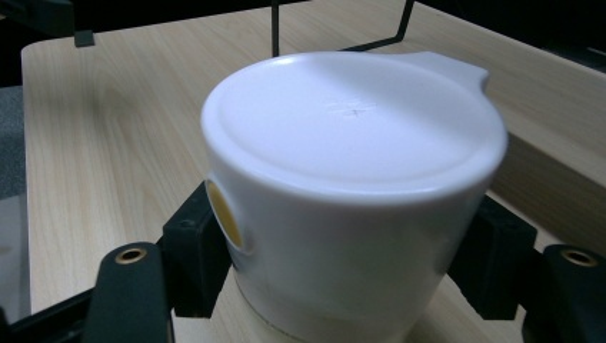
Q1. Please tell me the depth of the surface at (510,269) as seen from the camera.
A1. Approximately 2.8 in.

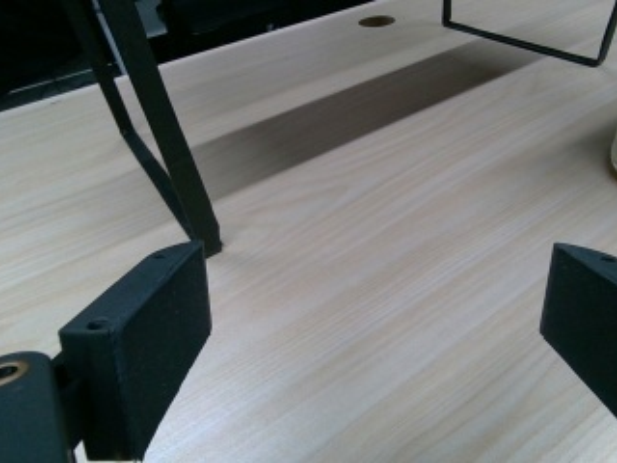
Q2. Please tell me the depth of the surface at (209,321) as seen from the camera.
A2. Approximately 4.3 in.

